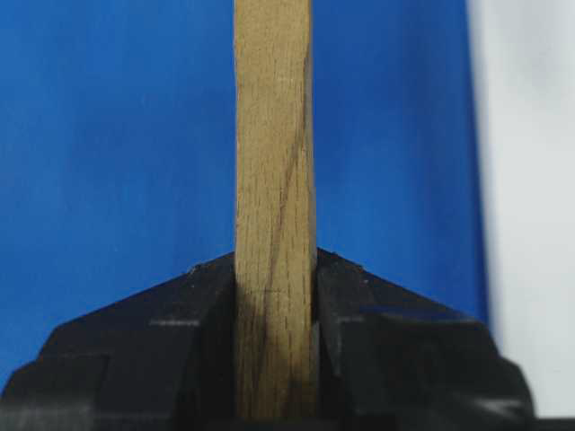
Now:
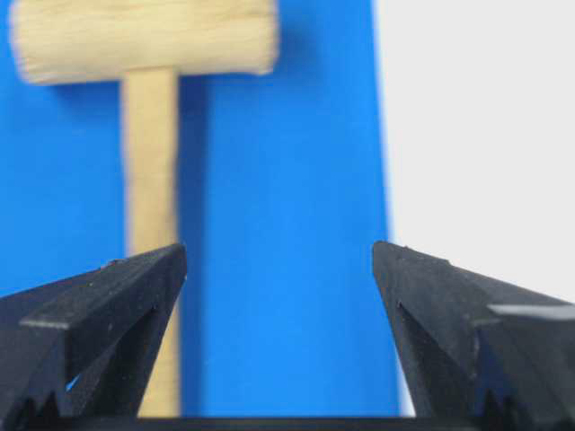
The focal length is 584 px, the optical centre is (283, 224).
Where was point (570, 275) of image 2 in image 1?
out of view
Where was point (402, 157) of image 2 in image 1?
[505, 151]
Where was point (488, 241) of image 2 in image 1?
out of view
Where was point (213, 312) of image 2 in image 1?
hidden
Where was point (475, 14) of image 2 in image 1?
out of view
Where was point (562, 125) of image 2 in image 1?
out of view
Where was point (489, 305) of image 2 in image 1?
on the gripper
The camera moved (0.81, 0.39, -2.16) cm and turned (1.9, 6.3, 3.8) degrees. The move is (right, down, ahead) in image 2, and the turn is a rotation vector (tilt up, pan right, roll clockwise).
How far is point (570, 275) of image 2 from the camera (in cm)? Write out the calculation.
In image 1: out of view, so can't triangulate
Depth by eye ≈ 27.8 cm
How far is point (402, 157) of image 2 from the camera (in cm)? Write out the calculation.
In image 1: (505, 151)
Lens distortion: small
Corrected for the turn = (505, 151) rotated by (-1.9, -6.3, -3.8) degrees = (429, 161)
Disparity in x = 429 − 402 = 27 px
Pixels from centre = 429 − 283 = 146 px
Depth = (focal length × move right − pixels from centre × move ahead) ÷ disparity = (584 × 0.81 − 146 × (-2.16)) ÷ 27 = (473.04 − (-315.36)) ÷ 27 = 788.4 ÷ 27 = 29.2 cm
